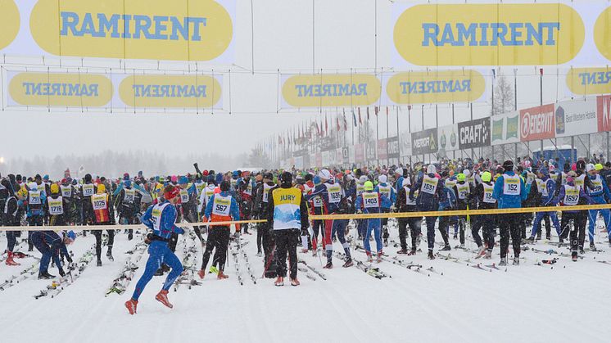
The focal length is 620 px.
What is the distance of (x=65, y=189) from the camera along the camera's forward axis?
632 inches

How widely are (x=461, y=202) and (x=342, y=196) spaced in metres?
3.78

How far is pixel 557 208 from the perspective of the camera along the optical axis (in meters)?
12.9

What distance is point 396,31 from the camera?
893 inches

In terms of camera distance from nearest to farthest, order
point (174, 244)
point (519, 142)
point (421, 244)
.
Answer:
1. point (174, 244)
2. point (421, 244)
3. point (519, 142)

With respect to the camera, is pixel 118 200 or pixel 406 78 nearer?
pixel 118 200

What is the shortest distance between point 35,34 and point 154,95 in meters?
6.97

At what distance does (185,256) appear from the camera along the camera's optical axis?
1501cm

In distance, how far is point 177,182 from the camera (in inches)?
768

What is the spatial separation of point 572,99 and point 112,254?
792 inches

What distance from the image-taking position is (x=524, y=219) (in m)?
16.1

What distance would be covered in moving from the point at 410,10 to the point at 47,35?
1273 centimetres

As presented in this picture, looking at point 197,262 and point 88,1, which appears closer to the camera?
point 197,262

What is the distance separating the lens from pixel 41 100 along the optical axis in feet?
85.8

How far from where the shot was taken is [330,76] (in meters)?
27.3

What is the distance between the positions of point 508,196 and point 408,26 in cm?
1180

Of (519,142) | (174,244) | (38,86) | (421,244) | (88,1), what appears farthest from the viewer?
(519,142)

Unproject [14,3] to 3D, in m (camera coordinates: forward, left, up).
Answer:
(19.97, 9.45, 5.45)

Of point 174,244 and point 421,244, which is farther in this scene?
point 421,244

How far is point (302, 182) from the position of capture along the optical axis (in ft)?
52.9

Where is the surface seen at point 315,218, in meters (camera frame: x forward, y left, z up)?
(13.59, -0.23, -1.05)

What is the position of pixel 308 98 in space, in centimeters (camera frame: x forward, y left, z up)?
(2705, -13, 320)

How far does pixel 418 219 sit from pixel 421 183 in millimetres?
1028
